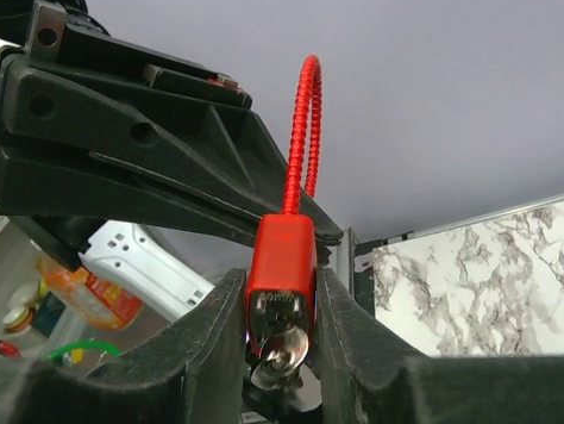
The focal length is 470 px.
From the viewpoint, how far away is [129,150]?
0.167m

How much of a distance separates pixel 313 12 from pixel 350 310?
49.0 cm

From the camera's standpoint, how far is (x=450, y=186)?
648mm

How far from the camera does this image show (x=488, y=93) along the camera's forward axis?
0.558 metres

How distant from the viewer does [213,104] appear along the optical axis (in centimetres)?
20.2

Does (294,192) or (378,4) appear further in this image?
(378,4)

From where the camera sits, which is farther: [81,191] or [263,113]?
[263,113]

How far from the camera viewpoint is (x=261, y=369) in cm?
12.4

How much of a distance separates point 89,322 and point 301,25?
575mm

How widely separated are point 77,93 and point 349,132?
49.1 centimetres

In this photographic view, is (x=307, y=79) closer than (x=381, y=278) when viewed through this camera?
Yes

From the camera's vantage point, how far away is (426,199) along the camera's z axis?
26.32 inches

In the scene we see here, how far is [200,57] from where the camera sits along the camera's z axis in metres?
0.580

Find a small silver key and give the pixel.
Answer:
[279, 355]

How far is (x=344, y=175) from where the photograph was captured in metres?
0.662

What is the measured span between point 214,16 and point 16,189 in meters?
0.435

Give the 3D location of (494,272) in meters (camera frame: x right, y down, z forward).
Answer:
(0.256, 0.072, 0.550)

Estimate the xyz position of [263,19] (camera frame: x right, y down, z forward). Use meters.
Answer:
(-0.021, -0.220, 0.537)
